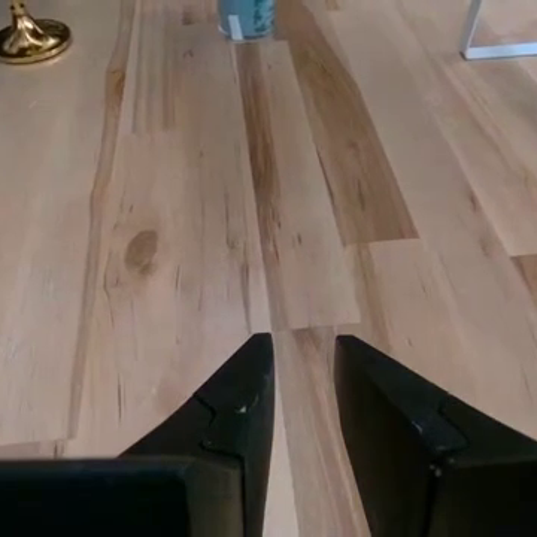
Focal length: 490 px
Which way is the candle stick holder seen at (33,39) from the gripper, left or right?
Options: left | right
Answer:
left
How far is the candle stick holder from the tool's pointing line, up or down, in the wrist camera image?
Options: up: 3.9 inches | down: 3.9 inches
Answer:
up: 3.9 inches
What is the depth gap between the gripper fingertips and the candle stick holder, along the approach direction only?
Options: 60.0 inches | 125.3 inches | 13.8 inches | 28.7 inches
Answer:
13.8 inches
